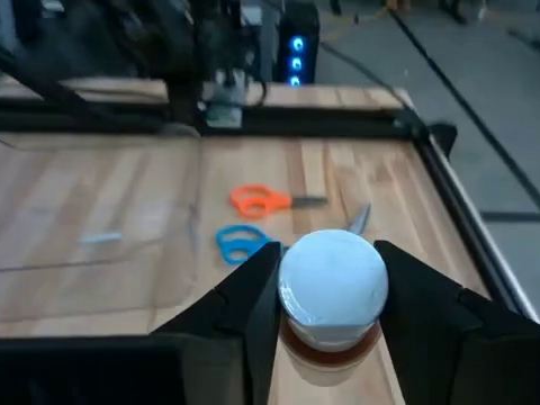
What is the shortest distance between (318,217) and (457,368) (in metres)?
0.40

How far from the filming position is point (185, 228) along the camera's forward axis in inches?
17.42

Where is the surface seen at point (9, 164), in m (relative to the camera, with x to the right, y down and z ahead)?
(-0.351, -0.051, 0.523)

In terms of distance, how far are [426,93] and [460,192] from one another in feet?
7.99

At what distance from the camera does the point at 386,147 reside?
57.5 cm

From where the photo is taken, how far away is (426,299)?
70 millimetres

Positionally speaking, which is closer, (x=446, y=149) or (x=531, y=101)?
(x=446, y=149)

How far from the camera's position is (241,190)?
487 millimetres

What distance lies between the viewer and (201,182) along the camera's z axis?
1.651ft

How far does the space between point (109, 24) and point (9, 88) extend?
0.46 m

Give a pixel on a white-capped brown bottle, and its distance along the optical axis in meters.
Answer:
(331, 288), 0.088 meters

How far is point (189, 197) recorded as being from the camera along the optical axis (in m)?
0.48

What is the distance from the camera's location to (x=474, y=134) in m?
2.21

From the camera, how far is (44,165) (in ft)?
1.71

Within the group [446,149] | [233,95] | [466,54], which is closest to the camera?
[446,149]

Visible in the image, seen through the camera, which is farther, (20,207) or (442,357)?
(20,207)

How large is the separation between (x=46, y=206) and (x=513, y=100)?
3.05 meters

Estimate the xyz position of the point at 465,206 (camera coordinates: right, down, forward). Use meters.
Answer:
(0.253, 0.005, 0.454)
